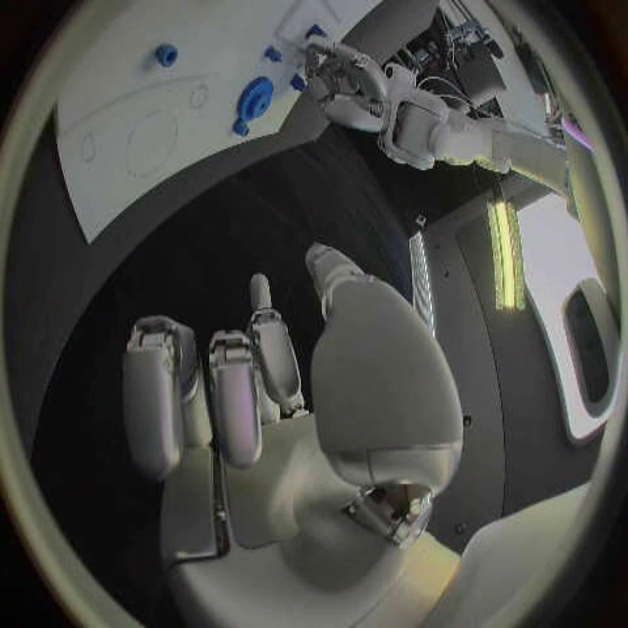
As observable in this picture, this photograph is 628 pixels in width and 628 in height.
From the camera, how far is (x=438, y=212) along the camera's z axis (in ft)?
6.77

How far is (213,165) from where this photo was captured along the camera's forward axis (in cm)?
25.4

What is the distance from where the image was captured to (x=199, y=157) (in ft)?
0.63

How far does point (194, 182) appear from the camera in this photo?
237 millimetres

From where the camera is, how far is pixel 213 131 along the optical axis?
0.17 metres
